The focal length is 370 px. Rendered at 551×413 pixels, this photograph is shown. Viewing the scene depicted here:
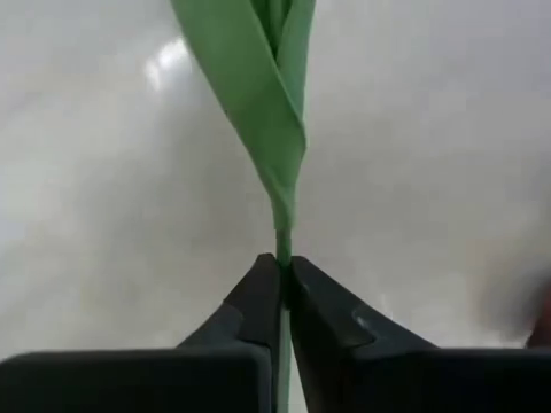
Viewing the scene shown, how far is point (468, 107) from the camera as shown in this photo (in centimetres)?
14.8

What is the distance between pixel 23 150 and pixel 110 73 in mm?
39

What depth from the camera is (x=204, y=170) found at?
132 millimetres

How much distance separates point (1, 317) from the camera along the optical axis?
0.421ft

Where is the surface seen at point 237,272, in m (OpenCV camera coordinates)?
(-0.015, 0.026, 0.144)

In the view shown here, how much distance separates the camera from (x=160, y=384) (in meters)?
0.04

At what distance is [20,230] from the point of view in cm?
12.3

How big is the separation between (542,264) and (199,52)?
6.69 inches

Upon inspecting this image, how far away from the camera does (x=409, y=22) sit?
136mm

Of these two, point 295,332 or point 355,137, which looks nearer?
point 295,332

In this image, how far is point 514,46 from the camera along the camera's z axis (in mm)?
146

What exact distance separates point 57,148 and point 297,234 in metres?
0.09

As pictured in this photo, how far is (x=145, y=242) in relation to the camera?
5.26 inches

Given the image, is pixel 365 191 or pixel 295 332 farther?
pixel 365 191

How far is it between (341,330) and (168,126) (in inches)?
3.65

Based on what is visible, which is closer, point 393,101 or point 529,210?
point 393,101

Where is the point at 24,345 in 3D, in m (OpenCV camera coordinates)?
(-0.096, 0.053, 0.133)

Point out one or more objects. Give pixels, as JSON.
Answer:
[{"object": "thin green stem", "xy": [282, 240]}, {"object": "folded green leaf", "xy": [263, 103]}]
